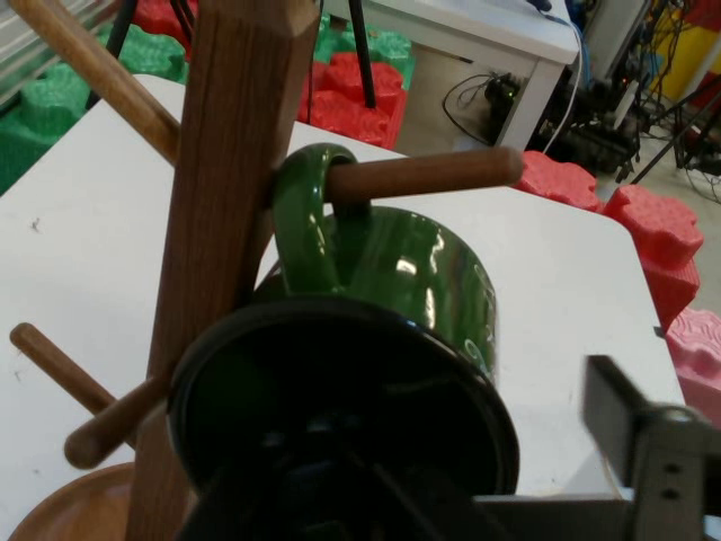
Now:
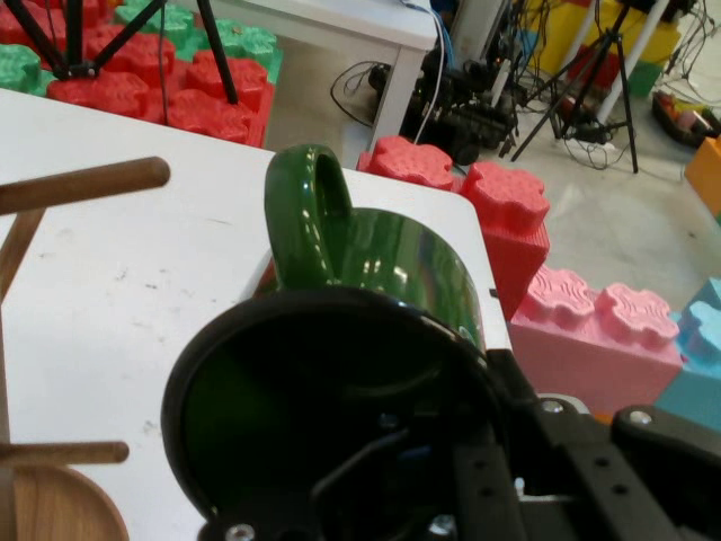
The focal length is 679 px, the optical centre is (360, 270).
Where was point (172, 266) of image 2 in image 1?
hidden
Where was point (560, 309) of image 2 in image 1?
[700, 353]
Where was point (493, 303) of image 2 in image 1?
[659, 344]
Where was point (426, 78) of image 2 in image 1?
hidden
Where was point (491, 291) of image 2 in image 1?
[656, 329]
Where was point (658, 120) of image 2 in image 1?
out of view
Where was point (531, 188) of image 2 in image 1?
[683, 219]
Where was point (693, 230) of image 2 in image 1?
out of view
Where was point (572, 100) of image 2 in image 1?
[697, 130]
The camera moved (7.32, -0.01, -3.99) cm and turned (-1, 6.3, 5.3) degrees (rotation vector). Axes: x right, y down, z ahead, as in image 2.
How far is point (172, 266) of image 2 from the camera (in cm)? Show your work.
In image 1: hidden, so can't triangulate
Depth ≈ 63.0 cm
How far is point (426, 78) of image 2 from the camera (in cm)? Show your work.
In image 1: hidden, so can't triangulate
Depth ≈ 212.4 cm
